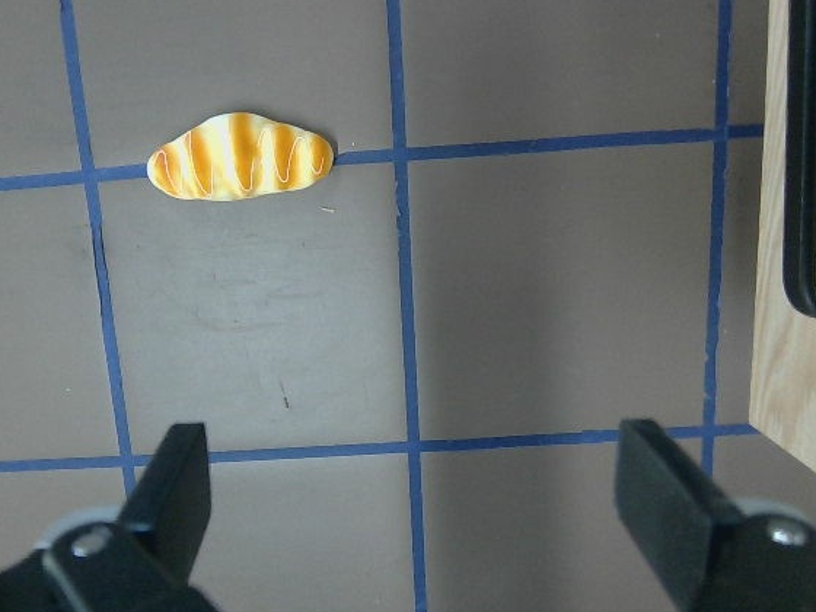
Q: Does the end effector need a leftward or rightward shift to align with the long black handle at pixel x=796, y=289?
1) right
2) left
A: 1
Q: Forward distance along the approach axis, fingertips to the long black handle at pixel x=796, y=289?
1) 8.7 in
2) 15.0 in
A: 1
